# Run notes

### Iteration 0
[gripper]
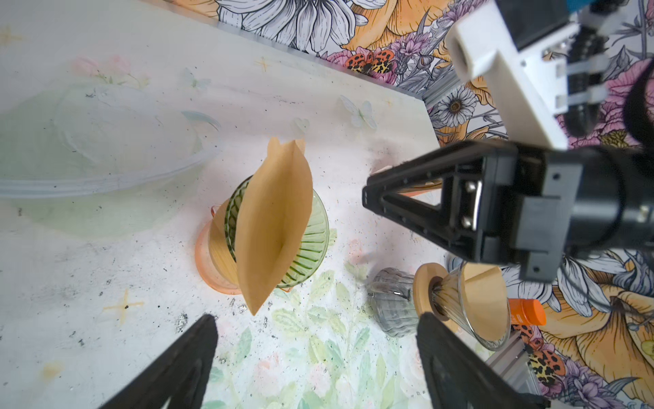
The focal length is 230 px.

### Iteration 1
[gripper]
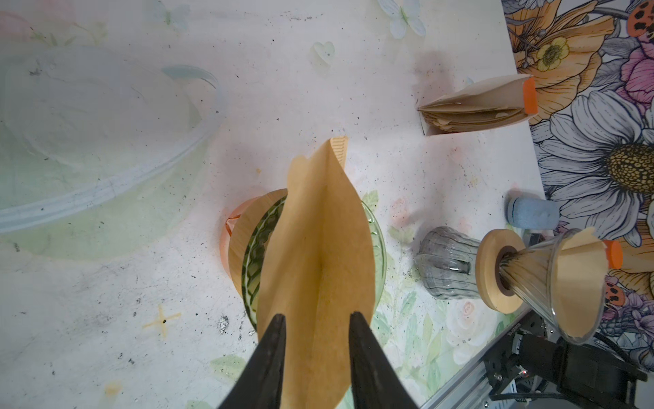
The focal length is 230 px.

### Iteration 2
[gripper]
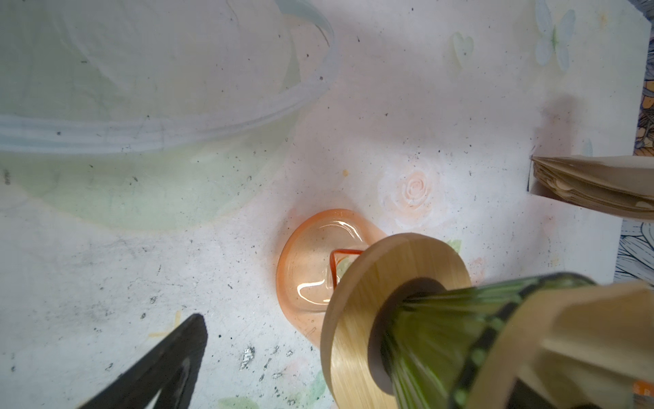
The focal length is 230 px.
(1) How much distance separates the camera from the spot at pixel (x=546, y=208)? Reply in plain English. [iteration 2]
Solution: 0.352 m or so.
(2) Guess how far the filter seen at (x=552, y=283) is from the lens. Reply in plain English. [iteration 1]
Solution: Its depth is about 0.219 m.
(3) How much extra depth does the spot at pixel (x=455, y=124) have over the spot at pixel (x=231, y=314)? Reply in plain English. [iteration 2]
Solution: By about 0.077 m.
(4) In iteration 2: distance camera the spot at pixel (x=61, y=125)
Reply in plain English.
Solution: It's roughly 0.137 m from the lens.
